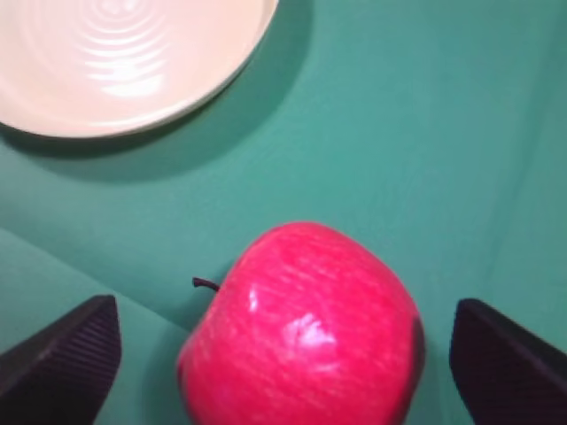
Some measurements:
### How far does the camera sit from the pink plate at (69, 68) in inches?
9.0in.

